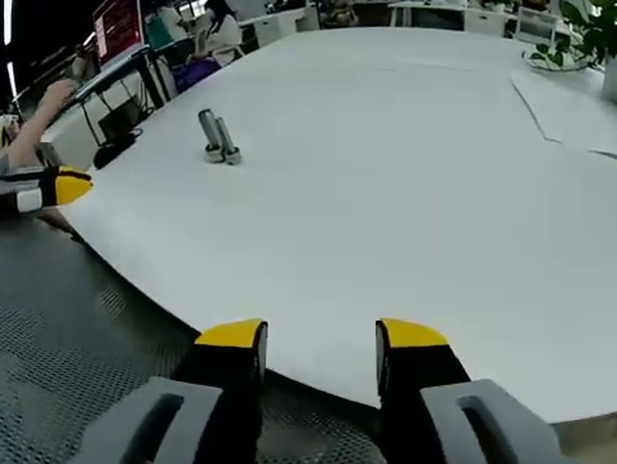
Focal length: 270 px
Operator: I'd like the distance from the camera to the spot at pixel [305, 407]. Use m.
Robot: about 0.140m
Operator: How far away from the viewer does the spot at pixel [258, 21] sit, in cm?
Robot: about 279.0cm
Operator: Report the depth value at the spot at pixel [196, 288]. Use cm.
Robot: about 20.9cm
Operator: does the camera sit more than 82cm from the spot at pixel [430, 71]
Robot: no
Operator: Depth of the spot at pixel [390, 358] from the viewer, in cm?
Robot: about 7.8cm
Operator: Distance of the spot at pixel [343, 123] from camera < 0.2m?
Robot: no
